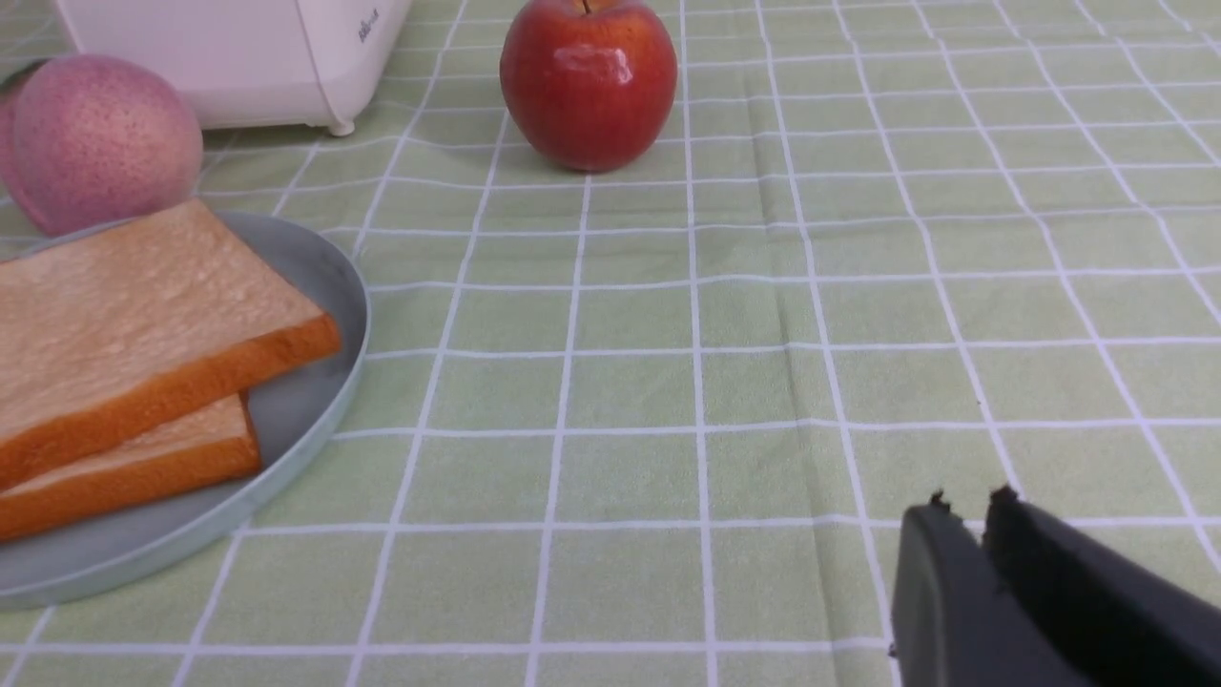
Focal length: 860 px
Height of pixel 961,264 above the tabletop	0.0 centimetres
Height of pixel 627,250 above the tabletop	0.0 centimetres
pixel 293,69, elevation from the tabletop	4.9 centimetres
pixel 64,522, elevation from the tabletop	1.7 centimetres
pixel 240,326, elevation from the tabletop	3.8 centimetres
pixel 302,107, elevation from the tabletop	2.8 centimetres
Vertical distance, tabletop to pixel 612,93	4.6 centimetres
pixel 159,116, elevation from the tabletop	5.3 centimetres
